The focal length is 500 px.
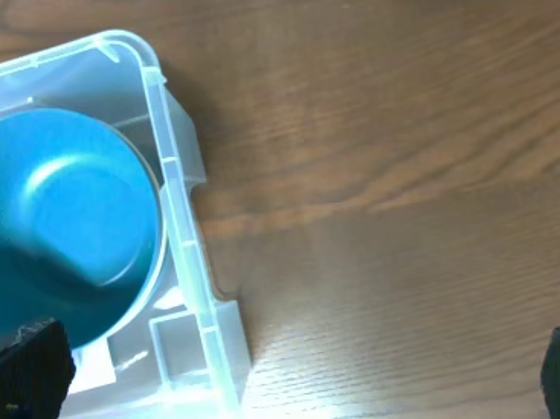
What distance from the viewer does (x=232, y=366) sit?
314mm

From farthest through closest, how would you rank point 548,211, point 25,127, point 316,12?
point 316,12 > point 548,211 > point 25,127

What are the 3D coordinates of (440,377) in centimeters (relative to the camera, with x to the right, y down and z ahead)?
(12.8, 13.4, 39.7)

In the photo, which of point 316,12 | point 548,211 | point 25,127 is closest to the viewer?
point 25,127

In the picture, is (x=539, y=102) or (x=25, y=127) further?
(x=539, y=102)

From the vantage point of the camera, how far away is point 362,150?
1.345 ft

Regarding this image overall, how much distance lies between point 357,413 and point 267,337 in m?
0.094

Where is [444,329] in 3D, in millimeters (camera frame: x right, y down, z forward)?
(132, 96, 397)

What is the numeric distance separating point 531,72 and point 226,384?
0.335 m

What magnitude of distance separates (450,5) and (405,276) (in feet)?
0.758

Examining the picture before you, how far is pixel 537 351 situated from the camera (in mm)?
387

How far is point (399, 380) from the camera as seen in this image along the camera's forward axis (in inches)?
15.80

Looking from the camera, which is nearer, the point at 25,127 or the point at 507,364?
the point at 25,127

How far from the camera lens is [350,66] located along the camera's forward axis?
1.355 ft

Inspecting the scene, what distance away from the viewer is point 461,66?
0.400 meters

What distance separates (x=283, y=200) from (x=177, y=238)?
5.51 inches

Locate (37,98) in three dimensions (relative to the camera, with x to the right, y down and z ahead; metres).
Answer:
(-0.167, -0.077, 0.343)

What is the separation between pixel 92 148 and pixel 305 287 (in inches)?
7.86

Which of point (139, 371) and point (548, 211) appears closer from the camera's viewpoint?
point (548, 211)

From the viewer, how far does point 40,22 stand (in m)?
0.452

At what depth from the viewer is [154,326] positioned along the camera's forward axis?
425mm

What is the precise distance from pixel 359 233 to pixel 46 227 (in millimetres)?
253

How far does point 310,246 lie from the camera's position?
0.414 m
